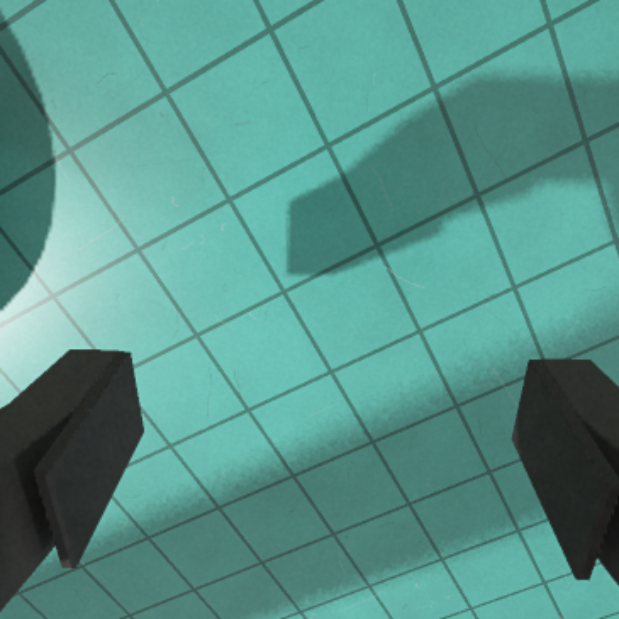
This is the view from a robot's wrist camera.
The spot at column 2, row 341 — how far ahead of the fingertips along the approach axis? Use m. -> 0.044 meters.
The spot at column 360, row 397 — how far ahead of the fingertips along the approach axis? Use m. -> 0.046 meters.
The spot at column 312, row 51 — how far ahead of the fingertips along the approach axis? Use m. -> 0.050 meters.
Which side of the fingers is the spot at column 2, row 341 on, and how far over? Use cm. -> 9.1 centimeters left.
